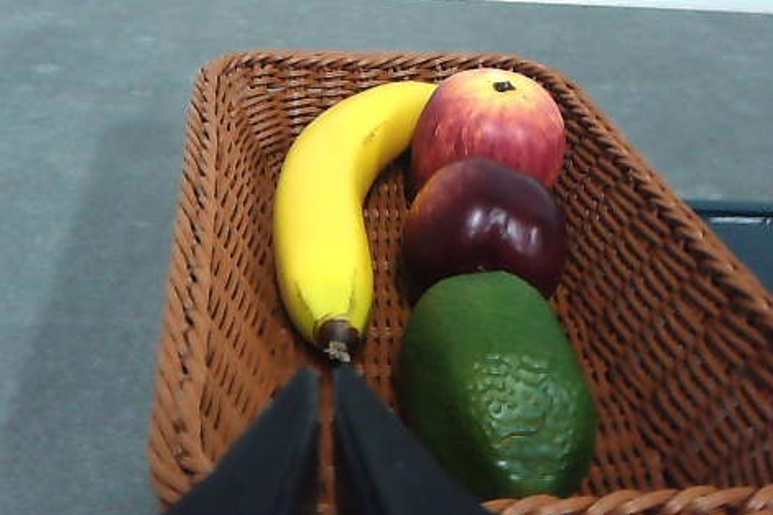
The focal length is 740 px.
Would the dark green avocado at (499,385) remain out ahead of the end effector after it moves 3 cm forward?

yes

What is the current distance between the fingertips and the brown wicker basket at (224,290)?

12.8 cm

How far in front of the end effector tip, along its axis, is the red-orange fruit at (490,122)?

21.0 cm

fingertips to the dark purple fruit at (486,224), forward component along the approach axis only?

15.0 cm

please estimate depth for the yellow banana at (331,199)

30.0 cm

Lateral shift needed to align the end effector with the dark purple fruit at (486,224)?

right by 5.8 cm

